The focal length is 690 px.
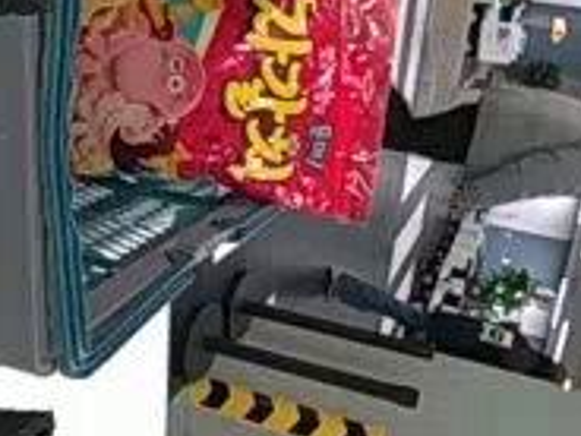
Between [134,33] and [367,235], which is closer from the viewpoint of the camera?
[134,33]

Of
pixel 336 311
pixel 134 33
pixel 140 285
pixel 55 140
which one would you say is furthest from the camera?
pixel 336 311

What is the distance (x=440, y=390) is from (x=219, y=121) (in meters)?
2.706

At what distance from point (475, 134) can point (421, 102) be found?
3445mm

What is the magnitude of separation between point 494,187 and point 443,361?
840mm

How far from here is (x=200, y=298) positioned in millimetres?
2694

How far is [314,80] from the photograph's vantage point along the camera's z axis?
440 mm

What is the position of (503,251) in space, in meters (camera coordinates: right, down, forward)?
(4.511, 0.701, 14.359)

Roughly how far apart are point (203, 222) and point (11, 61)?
0.206 meters

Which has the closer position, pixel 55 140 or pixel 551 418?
pixel 55 140

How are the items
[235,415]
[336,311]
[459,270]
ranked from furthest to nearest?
[459,270] → [336,311] → [235,415]

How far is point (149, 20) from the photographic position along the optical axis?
41.5cm

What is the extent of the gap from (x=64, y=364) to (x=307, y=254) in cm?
379.7

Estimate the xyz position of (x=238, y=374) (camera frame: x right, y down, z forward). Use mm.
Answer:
(-211, 641, 2821)

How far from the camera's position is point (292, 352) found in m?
3.203

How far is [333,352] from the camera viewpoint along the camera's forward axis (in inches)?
128.08

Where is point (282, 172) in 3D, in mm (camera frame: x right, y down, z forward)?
(-5, -30, 455)

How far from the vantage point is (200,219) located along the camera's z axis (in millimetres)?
429

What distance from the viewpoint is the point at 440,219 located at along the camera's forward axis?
1129.9cm

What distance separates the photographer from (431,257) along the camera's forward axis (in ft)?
35.090

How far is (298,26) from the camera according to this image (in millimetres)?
428

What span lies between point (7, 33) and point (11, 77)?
0.015m
